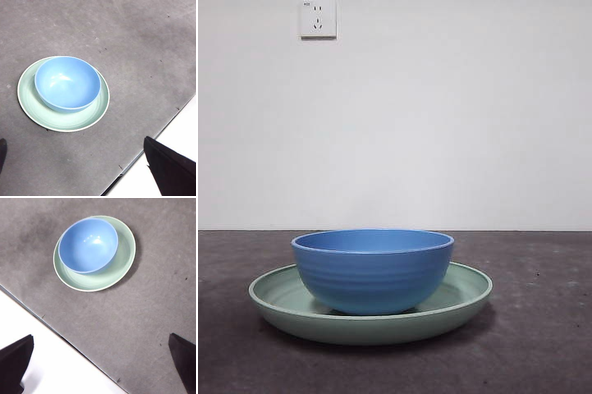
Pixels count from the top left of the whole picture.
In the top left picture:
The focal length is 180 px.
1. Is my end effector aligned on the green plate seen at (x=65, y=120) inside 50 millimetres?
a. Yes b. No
b. No
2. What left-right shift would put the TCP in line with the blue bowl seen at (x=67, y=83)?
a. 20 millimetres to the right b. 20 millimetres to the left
b. 20 millimetres to the left
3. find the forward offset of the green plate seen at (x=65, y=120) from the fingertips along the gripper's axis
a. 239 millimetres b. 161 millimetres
a. 239 millimetres
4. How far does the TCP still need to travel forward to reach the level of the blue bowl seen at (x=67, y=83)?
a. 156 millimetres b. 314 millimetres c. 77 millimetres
b. 314 millimetres
